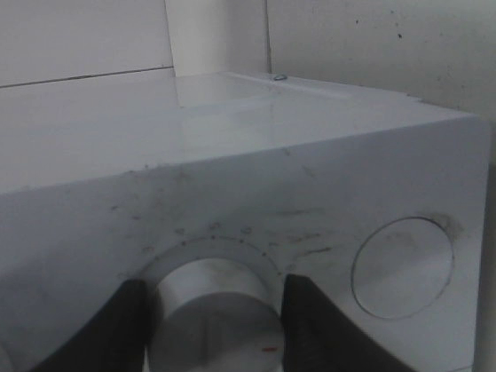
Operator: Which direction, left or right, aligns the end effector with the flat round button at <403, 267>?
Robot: right
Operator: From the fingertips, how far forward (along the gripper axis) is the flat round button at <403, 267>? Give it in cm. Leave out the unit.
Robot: 2.1
